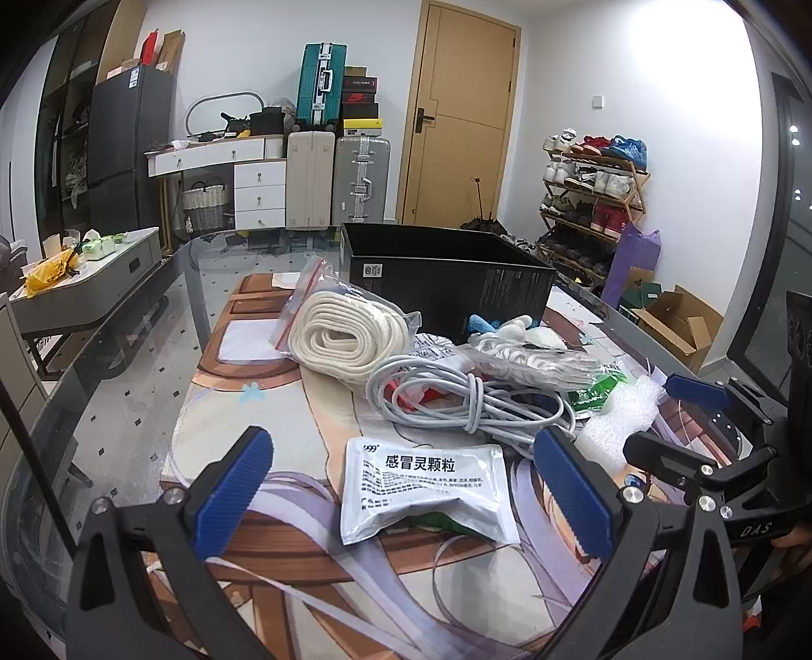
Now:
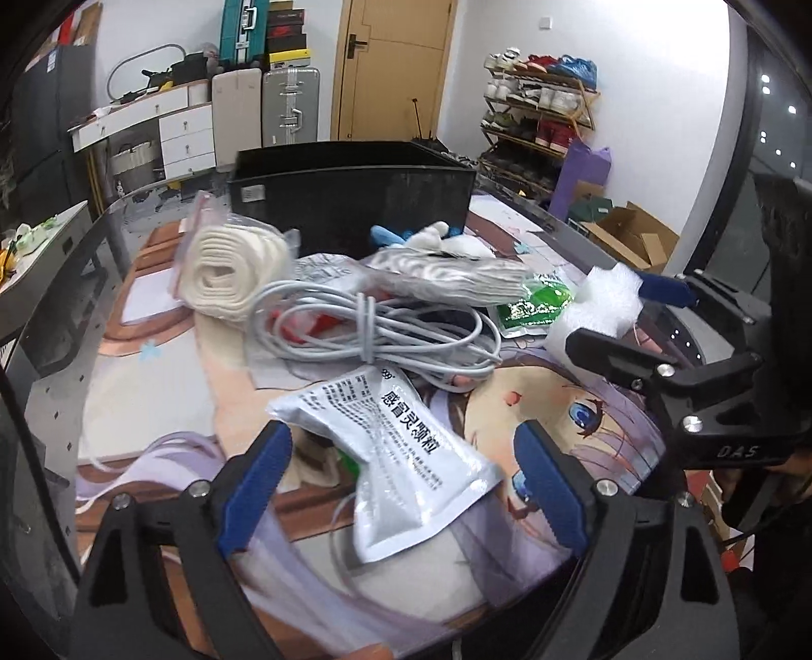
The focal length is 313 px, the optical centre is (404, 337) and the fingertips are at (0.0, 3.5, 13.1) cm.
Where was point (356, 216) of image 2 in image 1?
[455, 302]
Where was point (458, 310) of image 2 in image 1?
[541, 394]
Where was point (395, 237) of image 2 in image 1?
[487, 325]
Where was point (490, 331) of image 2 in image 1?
[567, 413]
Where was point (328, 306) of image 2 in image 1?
[443, 381]
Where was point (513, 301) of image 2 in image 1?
[582, 388]
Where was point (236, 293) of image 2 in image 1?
[356, 358]
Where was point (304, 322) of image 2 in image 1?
[417, 393]
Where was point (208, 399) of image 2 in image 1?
[320, 447]
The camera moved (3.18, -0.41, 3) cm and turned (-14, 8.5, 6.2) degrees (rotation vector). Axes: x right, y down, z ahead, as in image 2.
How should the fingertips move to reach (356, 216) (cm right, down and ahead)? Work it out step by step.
Same point in image 1: (455, 302)
Lens distortion: too large to triangulate
Estimated depth ≈ 19.9 cm
Right of the camera ≈ -3.2 cm
Down from the camera ≈ -8.3 cm
Offset = (right, down, depth) - fingertips = (-3.2, -8.3, 19.9) - (0.0, 3.5, 13.1) = (-3.2, -11.8, 6.8) cm
Between the fingers? no
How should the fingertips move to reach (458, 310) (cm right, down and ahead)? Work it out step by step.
Same point in image 1: (541, 394)
Lens distortion: too large to triangulate
Estimated depth ≈ 15.7 cm
Right of the camera = (x - centre x) * depth / focal length = (458 - 404) * 15.7 / 313 = 2.7 cm
Down from the camera = (y - centre y) * depth / focal length = (310 - 337) * 15.7 / 313 = -1.4 cm
Offset = (right, down, depth) - fingertips = (2.7, -1.4, 15.7) - (0.0, 3.5, 13.1) = (2.7, -4.9, 2.6) cm
Between the fingers? no
